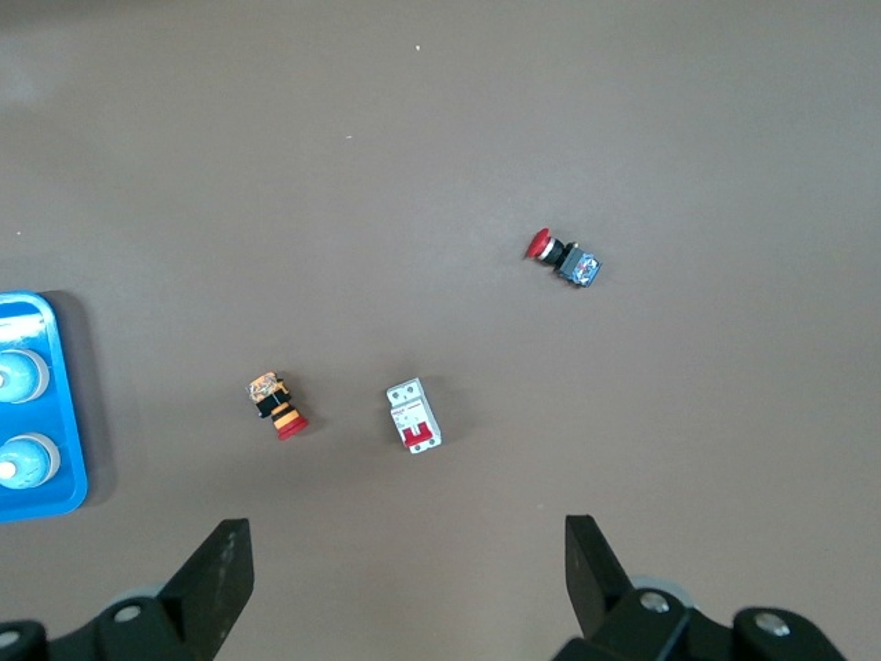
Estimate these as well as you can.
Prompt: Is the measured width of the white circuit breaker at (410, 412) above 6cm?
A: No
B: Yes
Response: A: No

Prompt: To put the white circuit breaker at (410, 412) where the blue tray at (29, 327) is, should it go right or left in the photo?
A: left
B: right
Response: A: left

